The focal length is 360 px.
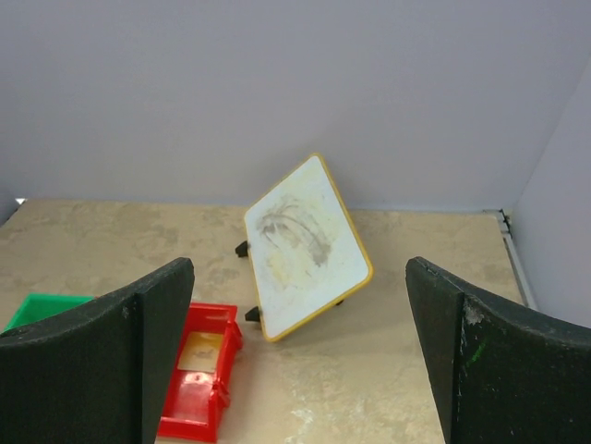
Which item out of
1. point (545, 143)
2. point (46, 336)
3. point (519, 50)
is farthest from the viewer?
point (545, 143)

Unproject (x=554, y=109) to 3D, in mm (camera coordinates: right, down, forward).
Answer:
(411, -190, 581)

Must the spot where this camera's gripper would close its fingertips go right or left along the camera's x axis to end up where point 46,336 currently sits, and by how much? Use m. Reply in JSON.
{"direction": "left", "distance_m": 0.048}

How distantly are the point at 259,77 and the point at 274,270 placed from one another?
32.7cm

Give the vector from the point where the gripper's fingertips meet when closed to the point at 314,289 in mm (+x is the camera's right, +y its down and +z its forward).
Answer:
(21, 81, 408)

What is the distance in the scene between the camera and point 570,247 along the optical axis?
0.538 metres

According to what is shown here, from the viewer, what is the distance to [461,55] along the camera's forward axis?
54.0cm

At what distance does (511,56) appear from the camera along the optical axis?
20.92 inches

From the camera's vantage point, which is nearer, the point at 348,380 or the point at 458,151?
the point at 348,380

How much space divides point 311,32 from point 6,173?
798 millimetres

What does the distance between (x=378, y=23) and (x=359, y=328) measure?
0.469 meters

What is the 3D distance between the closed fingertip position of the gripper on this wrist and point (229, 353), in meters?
0.433

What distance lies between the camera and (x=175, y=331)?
0.424ft

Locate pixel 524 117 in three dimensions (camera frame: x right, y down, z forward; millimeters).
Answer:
(373, -182, 599)

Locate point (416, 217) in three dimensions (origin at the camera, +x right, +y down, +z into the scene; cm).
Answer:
(23.8, -1.9, 75.6)

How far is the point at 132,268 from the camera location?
0.719 metres

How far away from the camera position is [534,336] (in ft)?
0.229

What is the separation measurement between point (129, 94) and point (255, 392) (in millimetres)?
558

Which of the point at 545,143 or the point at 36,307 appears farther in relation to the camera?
the point at 545,143

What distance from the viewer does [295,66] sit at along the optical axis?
58.4 centimetres

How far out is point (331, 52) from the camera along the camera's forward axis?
0.561 meters

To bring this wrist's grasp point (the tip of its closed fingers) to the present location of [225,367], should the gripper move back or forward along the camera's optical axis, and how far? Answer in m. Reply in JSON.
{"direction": "forward", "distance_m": 0.368}

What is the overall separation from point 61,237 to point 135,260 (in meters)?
0.208

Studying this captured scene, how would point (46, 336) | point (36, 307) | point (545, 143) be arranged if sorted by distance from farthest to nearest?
1. point (545, 143)
2. point (36, 307)
3. point (46, 336)

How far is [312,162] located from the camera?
0.679 metres

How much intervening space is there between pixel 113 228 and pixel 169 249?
16.1cm

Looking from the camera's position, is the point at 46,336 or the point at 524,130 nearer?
the point at 46,336
